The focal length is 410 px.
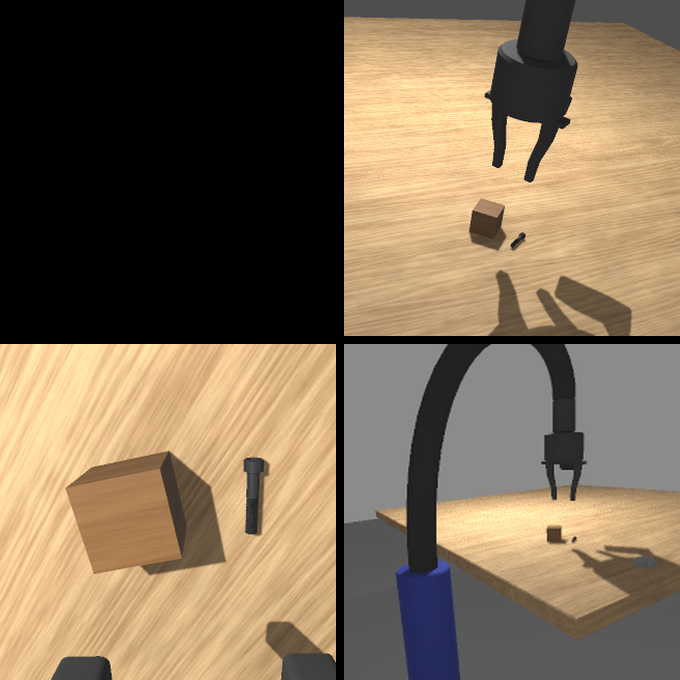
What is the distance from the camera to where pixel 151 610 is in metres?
0.184

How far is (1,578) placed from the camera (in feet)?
0.610

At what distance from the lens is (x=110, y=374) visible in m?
0.153

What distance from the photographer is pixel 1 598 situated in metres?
0.189

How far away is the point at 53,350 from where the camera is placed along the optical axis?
0.153 meters

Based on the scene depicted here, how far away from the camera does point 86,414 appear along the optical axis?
0.521ft

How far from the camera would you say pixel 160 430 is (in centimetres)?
15.8
